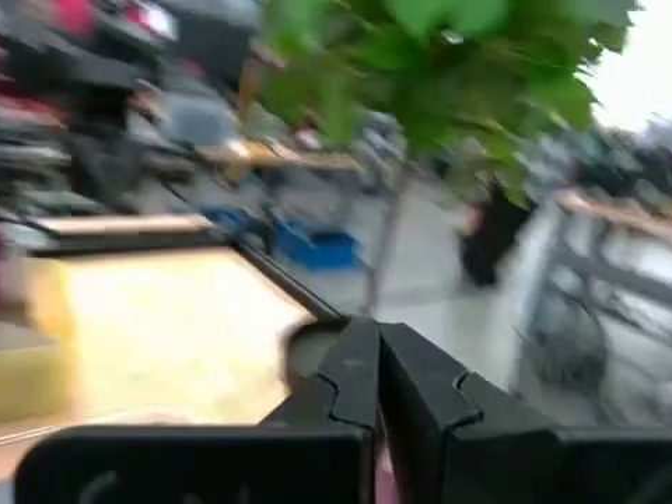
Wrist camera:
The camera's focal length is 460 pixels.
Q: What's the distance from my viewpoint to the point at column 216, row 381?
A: Around 419 mm
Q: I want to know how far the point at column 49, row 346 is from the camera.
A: Around 341 mm
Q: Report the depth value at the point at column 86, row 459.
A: Around 33 mm
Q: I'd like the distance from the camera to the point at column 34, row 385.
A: Around 340 mm
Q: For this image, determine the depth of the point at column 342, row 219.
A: Around 3228 mm
